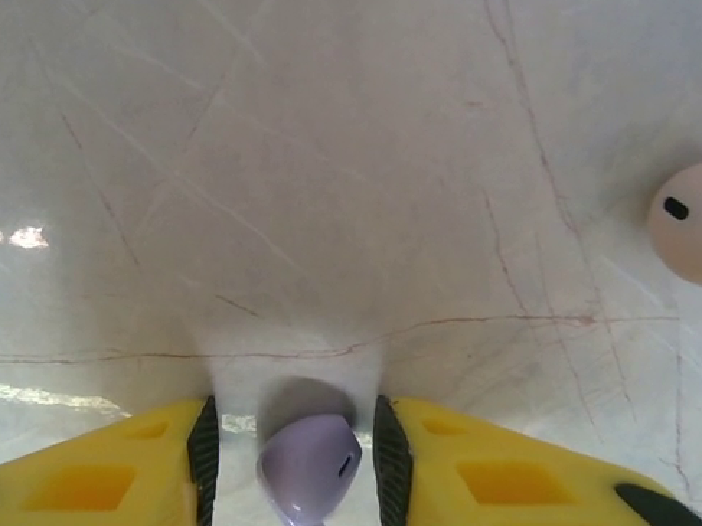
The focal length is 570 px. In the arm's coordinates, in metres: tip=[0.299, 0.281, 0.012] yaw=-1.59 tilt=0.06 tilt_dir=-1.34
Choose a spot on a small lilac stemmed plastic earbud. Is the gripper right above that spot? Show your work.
Small lilac stemmed plastic earbud: pixel (307, 464)
Spot straight below the gripper: (294, 427)
Offset right in the picture: about 0.001 m
Offset up in the picture: about 0.001 m
Picture right, in the arm's axes = (cos(yaw), sin(yaw)) = (cos(-1.59), sin(-1.59)) = (-0.019, -1.000)
Picture up, in the arm's axes = (-sin(yaw), cos(yaw)) = (1.000, -0.019)
Move = offset right * picture right + offset up * picture up = 0.001 * (-0.019, -1.000) + 0.001 * (1.000, -0.019) = (0.001, -0.001) m
Target = tip + move = (0.299, 0.281) + (0.001, -0.001) = (0.300, 0.280) m
Distance to move = sqrt(0.001^2 + (-0.001)^2) = 0.001 m
Lined up (within 0.02 m)? 0.001 < 0.02, so yes
